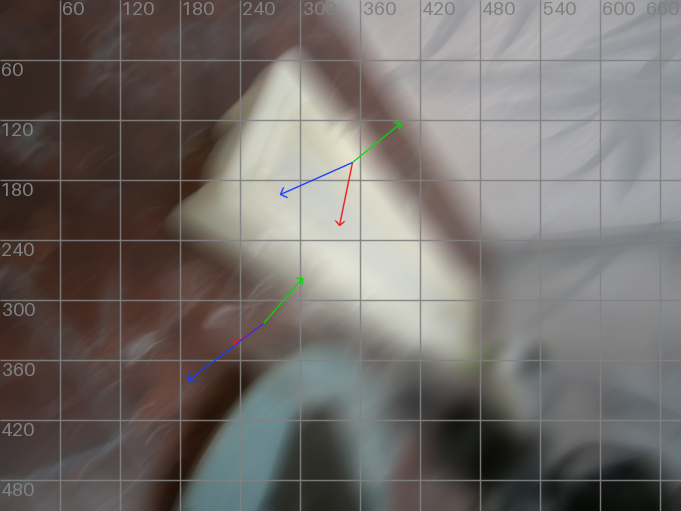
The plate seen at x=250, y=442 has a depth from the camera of 187 mm.
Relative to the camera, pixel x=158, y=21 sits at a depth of 173 mm.
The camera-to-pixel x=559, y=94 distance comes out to 426 mm.
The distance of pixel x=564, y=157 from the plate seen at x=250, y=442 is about 625 mm.
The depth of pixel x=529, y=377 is 307 mm.
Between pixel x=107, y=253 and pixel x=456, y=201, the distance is 570 mm.
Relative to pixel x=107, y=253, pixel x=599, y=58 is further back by 235 mm.
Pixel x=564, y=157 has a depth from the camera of 529 mm.
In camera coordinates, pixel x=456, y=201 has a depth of 583 mm.
